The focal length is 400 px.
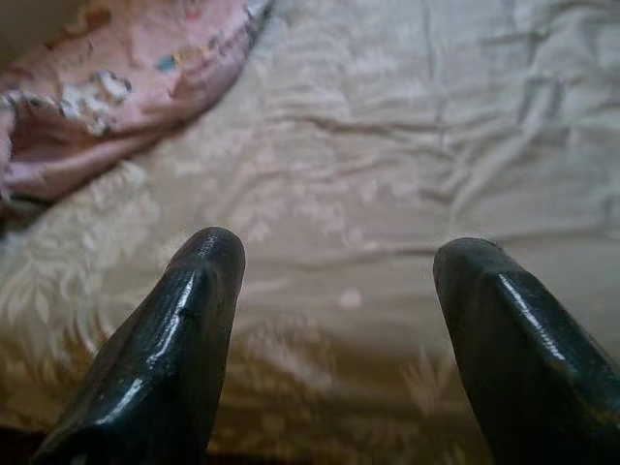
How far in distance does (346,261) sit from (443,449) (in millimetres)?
212

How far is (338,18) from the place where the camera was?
76.2cm

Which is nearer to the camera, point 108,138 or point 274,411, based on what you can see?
point 274,411

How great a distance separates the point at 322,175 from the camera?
1.590 feet

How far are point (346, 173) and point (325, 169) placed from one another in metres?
0.029

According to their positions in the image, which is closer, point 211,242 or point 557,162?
point 211,242

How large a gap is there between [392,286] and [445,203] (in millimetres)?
115

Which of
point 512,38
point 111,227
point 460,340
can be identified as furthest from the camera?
point 512,38

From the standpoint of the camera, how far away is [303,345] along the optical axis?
1.179ft

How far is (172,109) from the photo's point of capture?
614mm

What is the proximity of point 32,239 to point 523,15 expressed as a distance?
812 mm

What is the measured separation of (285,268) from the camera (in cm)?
40.6

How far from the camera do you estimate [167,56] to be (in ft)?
2.547

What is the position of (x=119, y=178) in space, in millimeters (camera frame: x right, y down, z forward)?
(-284, -80, 574)

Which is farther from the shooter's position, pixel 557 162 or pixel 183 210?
pixel 183 210

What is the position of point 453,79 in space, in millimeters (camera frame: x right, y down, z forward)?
(206, -220, 552)

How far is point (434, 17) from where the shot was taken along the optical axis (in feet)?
2.223

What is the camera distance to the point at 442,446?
0.377 metres

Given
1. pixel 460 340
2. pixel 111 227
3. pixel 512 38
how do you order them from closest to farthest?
pixel 460 340 < pixel 111 227 < pixel 512 38

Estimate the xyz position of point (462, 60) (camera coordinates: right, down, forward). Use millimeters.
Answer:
(229, -259, 578)

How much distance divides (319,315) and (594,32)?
0.565m

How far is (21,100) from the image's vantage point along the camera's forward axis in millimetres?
571
